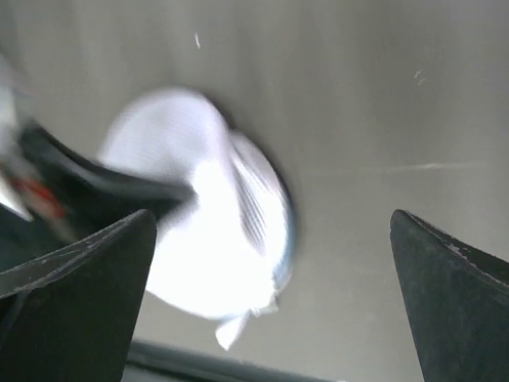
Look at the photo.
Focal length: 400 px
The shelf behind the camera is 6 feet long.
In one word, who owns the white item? Unknown
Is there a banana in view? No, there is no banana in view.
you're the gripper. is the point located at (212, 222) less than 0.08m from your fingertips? No
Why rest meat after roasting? Resting lets the juices settle so that less is lost when the meat is cut.
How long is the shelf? 6 feet
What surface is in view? It is a plain, smooth grey-brown surface with a few light marks.
